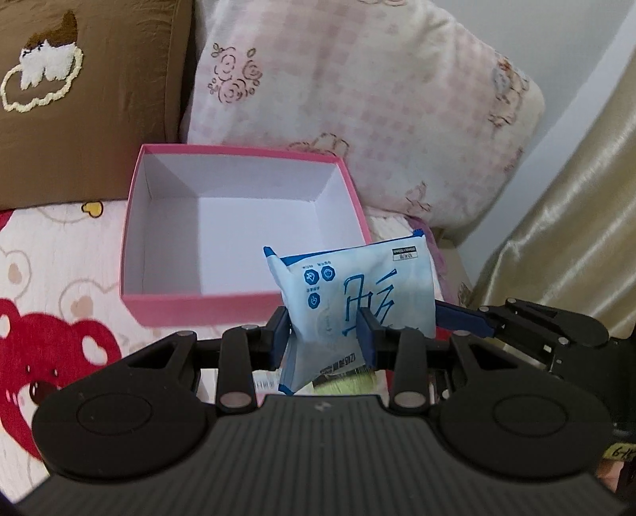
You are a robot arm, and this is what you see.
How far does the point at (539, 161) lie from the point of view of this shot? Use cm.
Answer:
approximately 69.9 cm
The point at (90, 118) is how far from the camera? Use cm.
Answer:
approximately 25.1 cm
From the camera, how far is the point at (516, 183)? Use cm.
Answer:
approximately 77.9 cm
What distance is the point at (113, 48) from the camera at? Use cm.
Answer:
approximately 21.4 cm
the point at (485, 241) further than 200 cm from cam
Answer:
no
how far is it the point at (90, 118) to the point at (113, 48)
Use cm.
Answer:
approximately 8.9 cm
